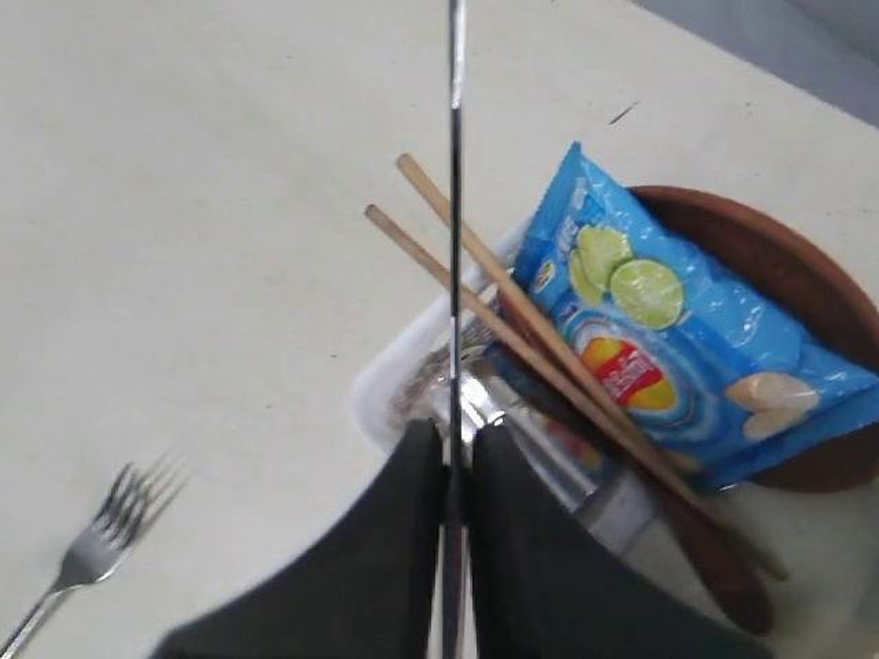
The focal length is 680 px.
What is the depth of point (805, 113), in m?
0.38
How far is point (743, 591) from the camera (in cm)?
30.0
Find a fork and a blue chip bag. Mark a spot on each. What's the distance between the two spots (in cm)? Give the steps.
Fork: pixel (139, 497), depth ~ 35.2 cm
Blue chip bag: pixel (716, 371), depth ~ 24.2 cm
Gap in the image plane ~ 26.4 cm
Depth gap = 35.2 - 24.2 = 11.0 cm
Straight-line distance = sqrt(gap in the image plane**2 + depth gap**2) = sqrt(26.4**2 + 11.0**2) = 28.6 cm
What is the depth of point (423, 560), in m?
0.07
